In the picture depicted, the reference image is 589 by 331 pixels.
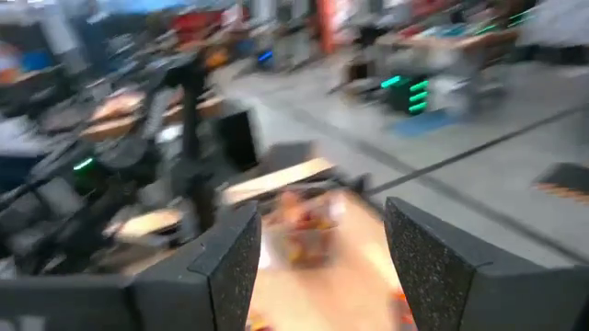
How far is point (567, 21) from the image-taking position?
3.526 m

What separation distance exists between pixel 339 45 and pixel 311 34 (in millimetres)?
540

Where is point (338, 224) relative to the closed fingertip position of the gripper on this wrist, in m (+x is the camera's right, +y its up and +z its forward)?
(0.093, -0.117, 0.572)

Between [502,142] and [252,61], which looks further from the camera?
[252,61]

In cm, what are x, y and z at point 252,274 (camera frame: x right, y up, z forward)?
(-1.2, -3.3, 9.0)

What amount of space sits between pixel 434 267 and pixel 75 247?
50.9 centimetres

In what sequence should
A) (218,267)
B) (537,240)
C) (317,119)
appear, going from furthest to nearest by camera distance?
(317,119) > (537,240) > (218,267)

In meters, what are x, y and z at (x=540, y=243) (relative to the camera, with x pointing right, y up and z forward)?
(1.313, -0.414, 1.569)

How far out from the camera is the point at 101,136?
1563mm

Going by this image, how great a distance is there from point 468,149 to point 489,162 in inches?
9.30

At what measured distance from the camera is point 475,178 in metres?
2.147

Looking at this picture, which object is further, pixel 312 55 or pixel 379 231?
pixel 312 55

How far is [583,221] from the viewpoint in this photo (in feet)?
5.450

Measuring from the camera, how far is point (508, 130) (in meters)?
2.726

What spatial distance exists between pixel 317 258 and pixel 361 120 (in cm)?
295.7

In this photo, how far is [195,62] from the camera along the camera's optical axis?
59.5 centimetres

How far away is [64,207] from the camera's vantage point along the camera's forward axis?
0.434 meters

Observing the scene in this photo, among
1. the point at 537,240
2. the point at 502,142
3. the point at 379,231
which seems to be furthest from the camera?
the point at 502,142

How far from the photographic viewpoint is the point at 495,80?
3.032m

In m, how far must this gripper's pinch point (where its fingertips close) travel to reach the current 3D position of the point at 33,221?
0.483

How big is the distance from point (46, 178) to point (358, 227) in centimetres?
56.5

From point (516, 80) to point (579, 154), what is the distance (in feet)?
6.641

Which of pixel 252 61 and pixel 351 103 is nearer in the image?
pixel 351 103

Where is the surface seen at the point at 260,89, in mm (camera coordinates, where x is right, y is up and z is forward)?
(-546, 1292, 5130)

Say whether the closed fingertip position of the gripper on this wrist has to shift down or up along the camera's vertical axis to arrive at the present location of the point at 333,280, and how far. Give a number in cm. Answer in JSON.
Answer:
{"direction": "down", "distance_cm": 19.3}

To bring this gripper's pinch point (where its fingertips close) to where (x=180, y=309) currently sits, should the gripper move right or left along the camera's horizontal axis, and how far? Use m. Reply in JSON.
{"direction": "left", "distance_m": 0.028}

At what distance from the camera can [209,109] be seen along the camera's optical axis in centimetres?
178.9
